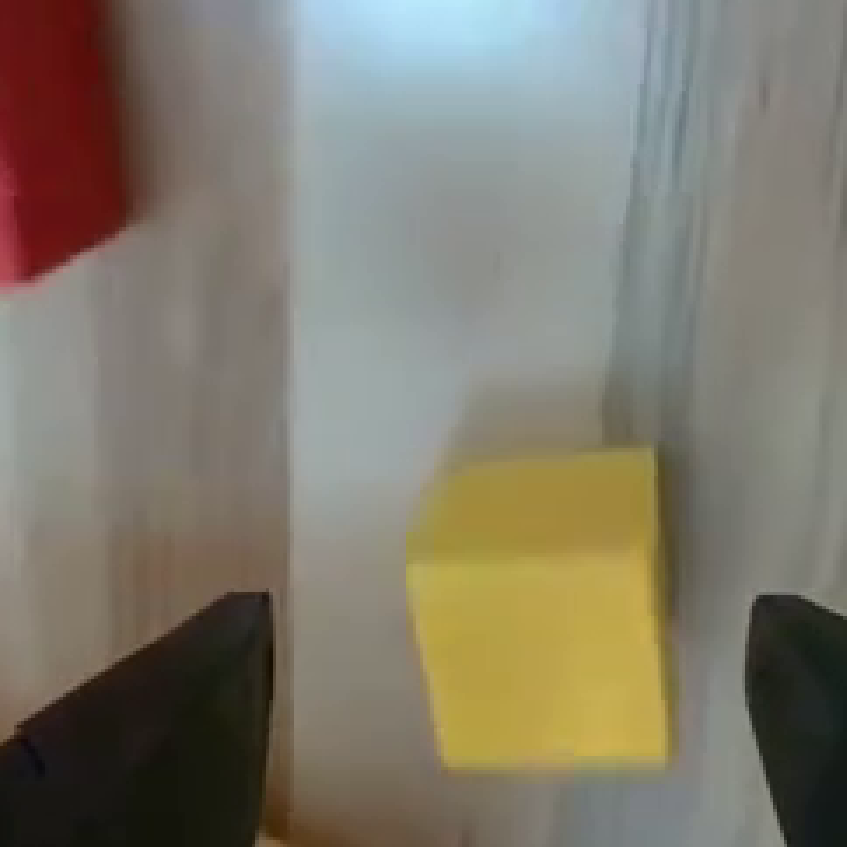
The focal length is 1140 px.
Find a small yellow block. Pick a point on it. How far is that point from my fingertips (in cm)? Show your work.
Where the fingertips would meet: pixel (520, 642), depth ≈ 11.0 cm
Small yellow block: pixel (537, 607), depth ≈ 13.4 cm
Forward = object depth - fingertip depth = 13.4 - 11.0 = 2.4 cm
Right of the fingertips ≈ 0.4 cm
Down from the fingertips ≈ 0.0 cm
Total distance = √(forward² + right² + down²) = √(2.4² + 0.4² + 0.0²) = 2.4 cm
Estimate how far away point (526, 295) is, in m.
0.149
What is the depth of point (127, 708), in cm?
7.7
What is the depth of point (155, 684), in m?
0.082
